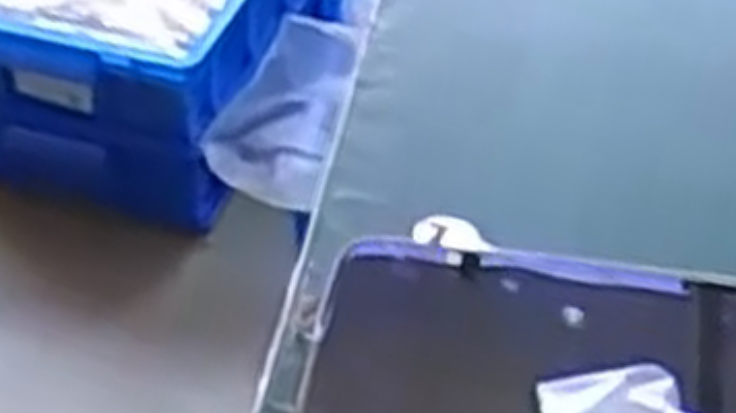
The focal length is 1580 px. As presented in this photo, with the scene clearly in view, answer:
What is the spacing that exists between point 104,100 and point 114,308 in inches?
8.44

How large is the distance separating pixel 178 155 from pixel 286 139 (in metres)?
0.112

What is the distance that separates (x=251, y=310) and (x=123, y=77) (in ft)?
0.834

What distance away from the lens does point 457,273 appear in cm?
43.3

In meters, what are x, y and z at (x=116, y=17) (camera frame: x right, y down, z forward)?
(-0.240, -0.180, 1.495)

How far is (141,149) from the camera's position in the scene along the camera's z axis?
1.491 metres

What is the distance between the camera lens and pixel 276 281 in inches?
59.39

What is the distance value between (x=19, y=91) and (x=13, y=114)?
0.041 meters

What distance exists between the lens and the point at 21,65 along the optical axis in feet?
4.817

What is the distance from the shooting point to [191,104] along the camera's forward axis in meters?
1.428

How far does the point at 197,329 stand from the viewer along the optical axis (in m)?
1.513

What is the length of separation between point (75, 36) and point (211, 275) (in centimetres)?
27.2

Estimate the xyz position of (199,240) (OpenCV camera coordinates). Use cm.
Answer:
(-16.6, 3.4, 155.7)

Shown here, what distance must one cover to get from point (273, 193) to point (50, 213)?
0.310 metres

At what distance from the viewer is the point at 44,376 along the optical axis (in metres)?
1.508

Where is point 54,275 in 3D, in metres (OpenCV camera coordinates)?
(-0.314, 0.070, 1.573)

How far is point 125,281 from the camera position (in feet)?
5.118

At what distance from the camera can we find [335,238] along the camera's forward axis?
1.444 feet
